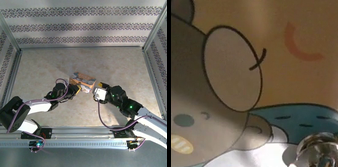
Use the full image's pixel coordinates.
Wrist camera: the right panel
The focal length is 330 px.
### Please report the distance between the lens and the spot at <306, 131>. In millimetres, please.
89 mm

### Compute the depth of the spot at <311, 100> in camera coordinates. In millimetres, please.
81 mm

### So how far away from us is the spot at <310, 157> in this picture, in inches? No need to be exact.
4 in

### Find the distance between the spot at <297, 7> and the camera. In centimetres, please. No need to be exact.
7 cm

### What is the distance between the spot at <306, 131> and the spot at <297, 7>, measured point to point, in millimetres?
37 mm

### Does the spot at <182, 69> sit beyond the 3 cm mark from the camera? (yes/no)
Yes

